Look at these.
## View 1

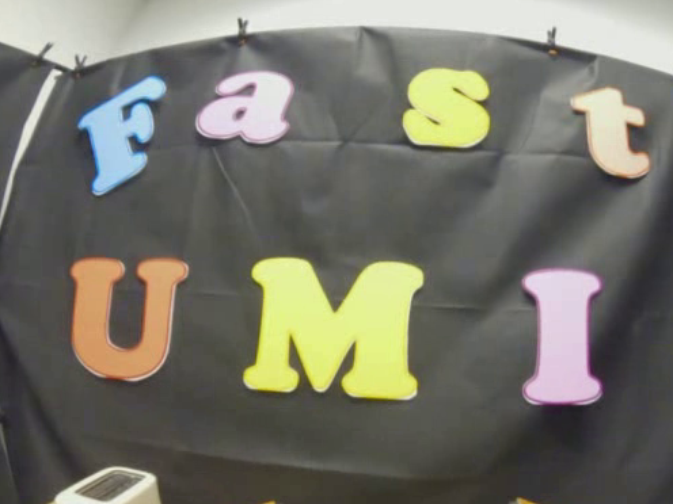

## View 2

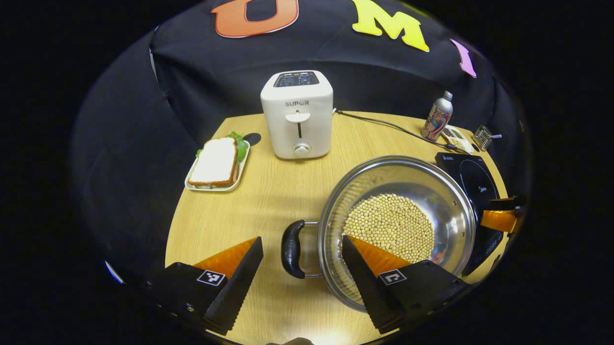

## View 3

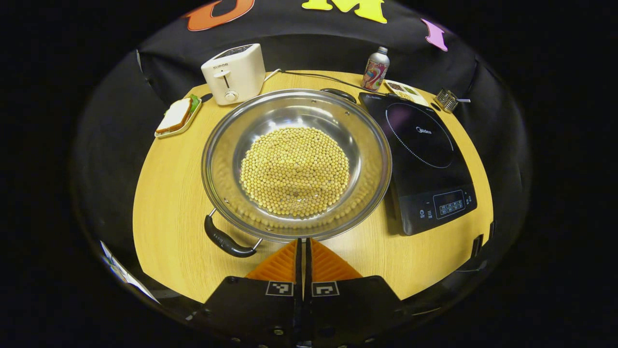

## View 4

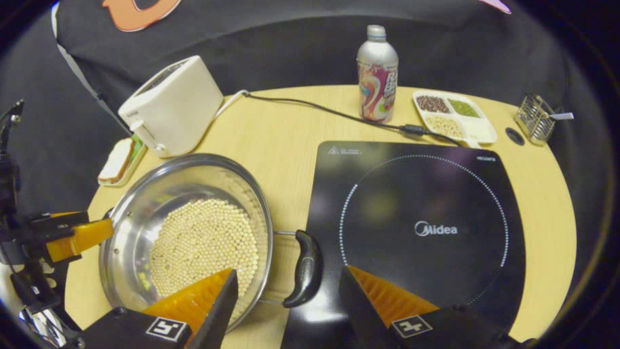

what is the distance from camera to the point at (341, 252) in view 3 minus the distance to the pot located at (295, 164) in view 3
roughly -0.057 m
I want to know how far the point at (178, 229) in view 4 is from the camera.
roughly 0.261 m
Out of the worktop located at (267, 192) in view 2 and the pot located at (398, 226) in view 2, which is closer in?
the pot
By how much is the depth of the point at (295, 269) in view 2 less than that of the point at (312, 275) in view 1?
0.736 m
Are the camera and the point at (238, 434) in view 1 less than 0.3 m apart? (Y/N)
N
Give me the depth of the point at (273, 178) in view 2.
roughly 0.295 m
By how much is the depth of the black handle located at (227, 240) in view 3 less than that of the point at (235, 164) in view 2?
0.138 m
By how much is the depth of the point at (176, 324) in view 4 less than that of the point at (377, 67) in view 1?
0.969 m
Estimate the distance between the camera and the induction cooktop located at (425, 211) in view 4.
roughly 0.211 m
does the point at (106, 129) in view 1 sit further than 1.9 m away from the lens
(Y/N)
N
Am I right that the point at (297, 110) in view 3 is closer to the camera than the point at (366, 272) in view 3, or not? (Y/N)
N
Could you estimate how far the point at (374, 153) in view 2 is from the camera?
roughly 0.341 m
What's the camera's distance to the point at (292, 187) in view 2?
roughly 0.281 m
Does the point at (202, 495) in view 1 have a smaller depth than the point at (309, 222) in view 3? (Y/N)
N
